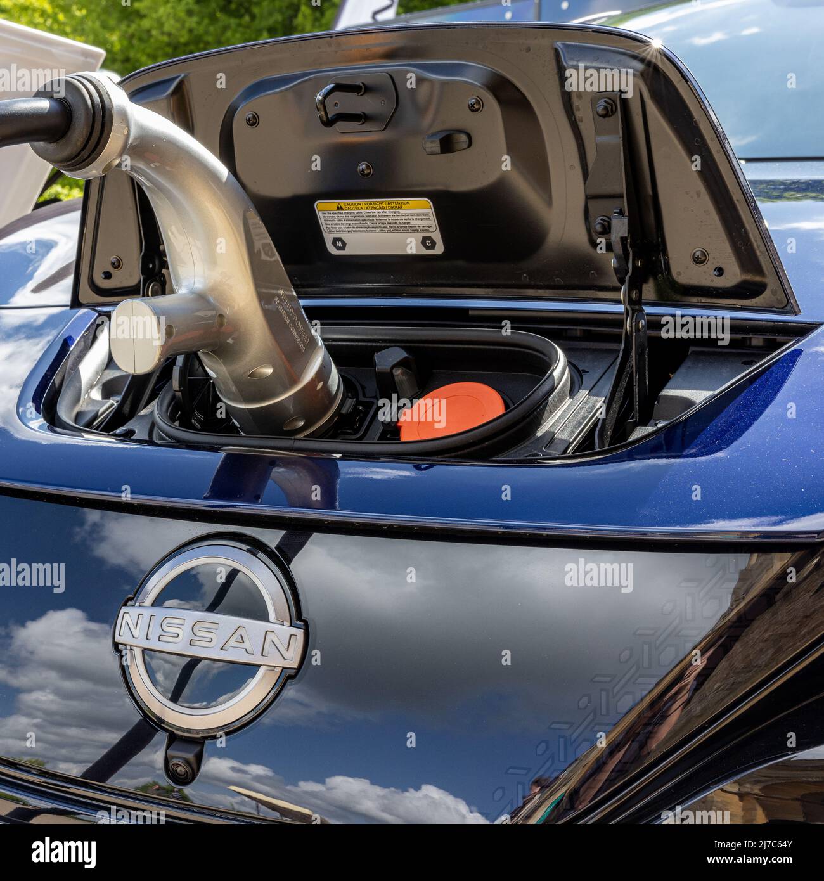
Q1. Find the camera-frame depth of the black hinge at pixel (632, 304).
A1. 977 mm

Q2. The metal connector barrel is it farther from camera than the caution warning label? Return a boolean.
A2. false

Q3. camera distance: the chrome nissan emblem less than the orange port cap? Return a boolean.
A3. true

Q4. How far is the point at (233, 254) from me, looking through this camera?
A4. 930 mm

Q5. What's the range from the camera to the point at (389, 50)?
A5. 1003 mm

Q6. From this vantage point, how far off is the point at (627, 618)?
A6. 787 mm

